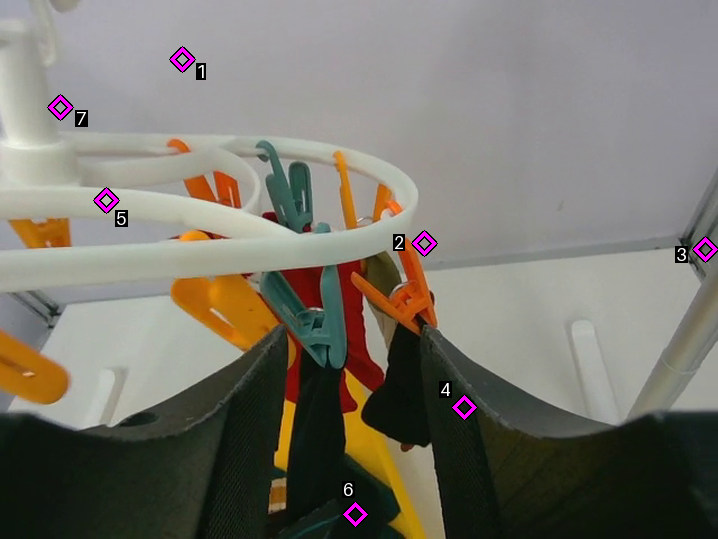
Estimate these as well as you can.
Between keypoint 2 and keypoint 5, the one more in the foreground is keypoint 5.
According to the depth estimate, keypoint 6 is 28.5 centimeters from the camera.
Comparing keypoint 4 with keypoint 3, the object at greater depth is keypoint 3.
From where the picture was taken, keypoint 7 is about 56.2 centimeters away.
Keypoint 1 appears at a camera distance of 51.1 centimeters.
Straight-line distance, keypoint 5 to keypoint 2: 61.6 centimeters.
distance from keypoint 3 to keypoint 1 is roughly 80.4 centimeters
